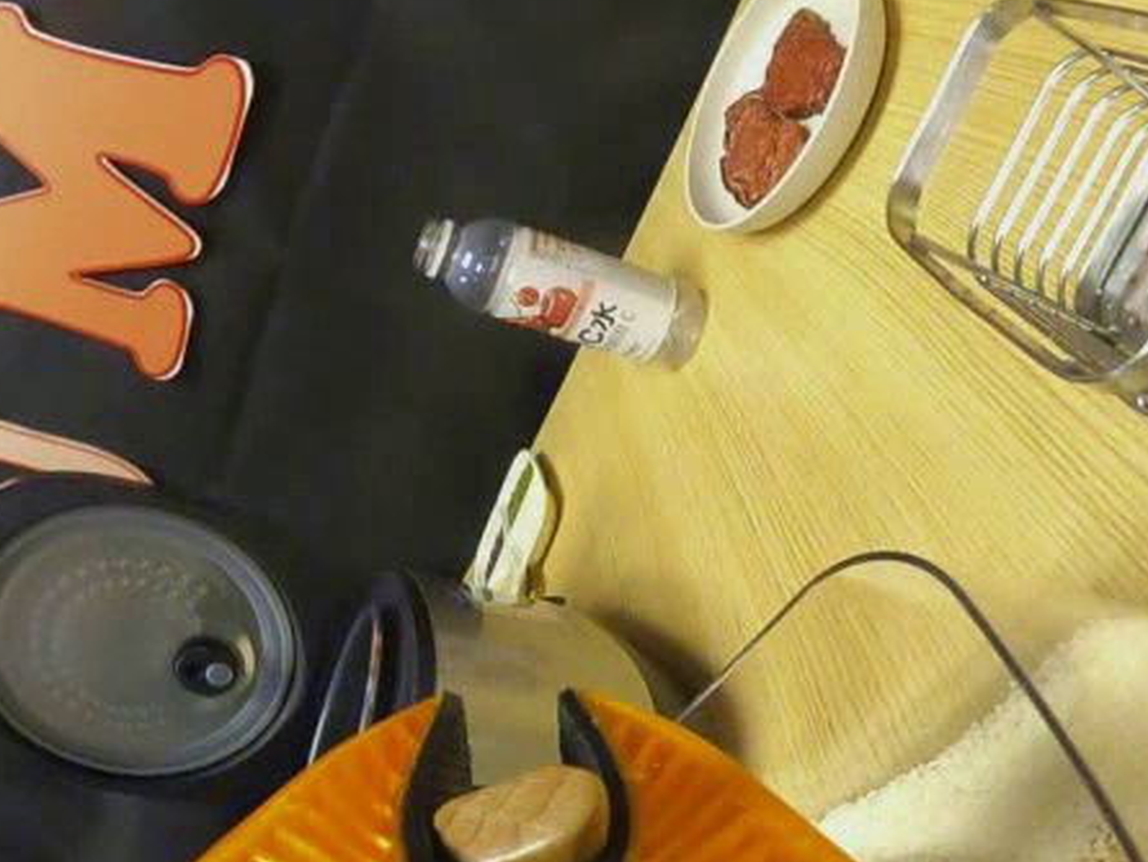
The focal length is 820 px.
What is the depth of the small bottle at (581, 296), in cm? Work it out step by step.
Physical size ≈ 19.5 cm
Edge pixels: (418, 242), (697, 335)
Apparent size = √((697 − 418)² + (335 − 242)²) = 294 px
Depth = focal length × physical size ÷ apparent size = 820 × 19.5 ÷ 294 = 54.4 cm
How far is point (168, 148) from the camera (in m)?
0.702
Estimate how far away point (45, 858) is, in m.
0.705
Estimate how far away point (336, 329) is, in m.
0.803
